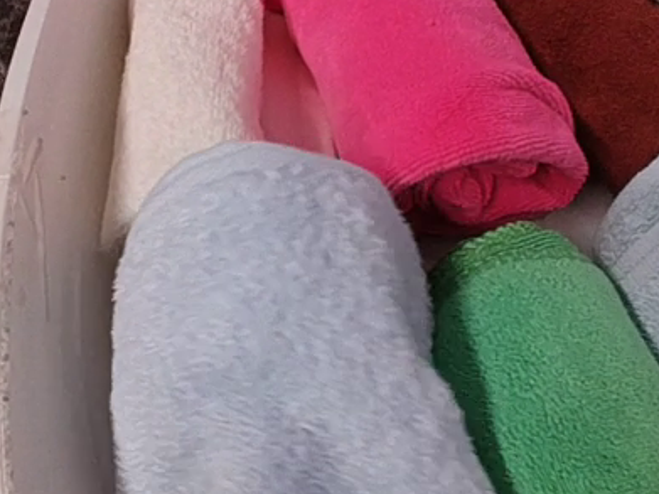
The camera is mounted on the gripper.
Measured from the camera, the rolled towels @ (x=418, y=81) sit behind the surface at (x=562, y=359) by 4 cm.
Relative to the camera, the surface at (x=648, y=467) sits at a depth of 10 cm.
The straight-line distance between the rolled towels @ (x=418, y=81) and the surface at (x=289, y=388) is 10 cm.
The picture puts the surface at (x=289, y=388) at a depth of 10 cm.
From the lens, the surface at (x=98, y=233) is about 16 cm away.
